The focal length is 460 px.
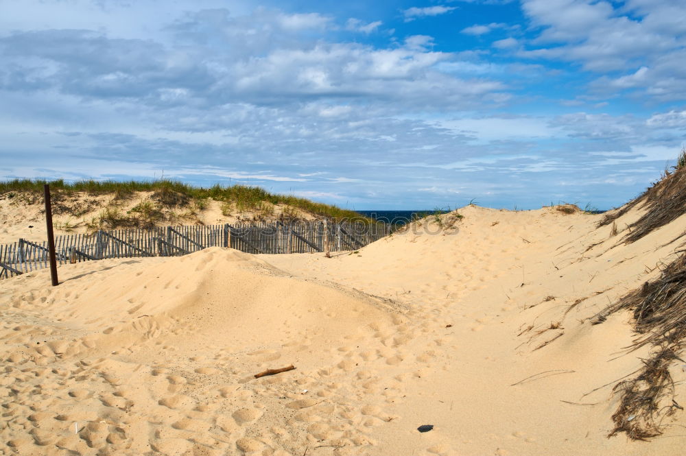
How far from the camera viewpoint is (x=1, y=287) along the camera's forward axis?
10289 mm

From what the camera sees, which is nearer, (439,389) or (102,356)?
(439,389)

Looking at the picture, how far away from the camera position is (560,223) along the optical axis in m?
11.8

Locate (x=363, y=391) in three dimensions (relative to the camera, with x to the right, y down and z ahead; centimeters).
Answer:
(21, 160, 446)

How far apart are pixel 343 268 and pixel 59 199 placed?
1563cm

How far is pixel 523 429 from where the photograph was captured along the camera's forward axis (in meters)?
3.28

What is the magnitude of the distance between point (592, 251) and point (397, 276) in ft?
13.8

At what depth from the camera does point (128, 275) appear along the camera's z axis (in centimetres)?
890

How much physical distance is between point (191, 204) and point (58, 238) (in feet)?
28.1

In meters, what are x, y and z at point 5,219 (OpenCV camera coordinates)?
(-14.74, -0.36, 19.86)

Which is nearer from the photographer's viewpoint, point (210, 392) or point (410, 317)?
point (210, 392)

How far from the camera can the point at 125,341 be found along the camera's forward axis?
19.9ft

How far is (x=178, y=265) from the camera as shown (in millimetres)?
8305

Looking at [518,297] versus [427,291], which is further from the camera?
[427,291]

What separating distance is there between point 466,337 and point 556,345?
1.62 meters

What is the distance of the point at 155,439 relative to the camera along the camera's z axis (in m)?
3.43

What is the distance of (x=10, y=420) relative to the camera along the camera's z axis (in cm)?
365

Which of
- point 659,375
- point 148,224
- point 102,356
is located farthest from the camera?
point 148,224

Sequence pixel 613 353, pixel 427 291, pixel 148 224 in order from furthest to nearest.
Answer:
pixel 148 224, pixel 427 291, pixel 613 353

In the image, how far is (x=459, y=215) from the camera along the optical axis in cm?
1304

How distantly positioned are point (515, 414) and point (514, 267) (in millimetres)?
6394

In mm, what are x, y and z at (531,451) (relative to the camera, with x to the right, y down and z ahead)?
(1235, 1462, 2975)

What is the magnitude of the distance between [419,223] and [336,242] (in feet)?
14.3
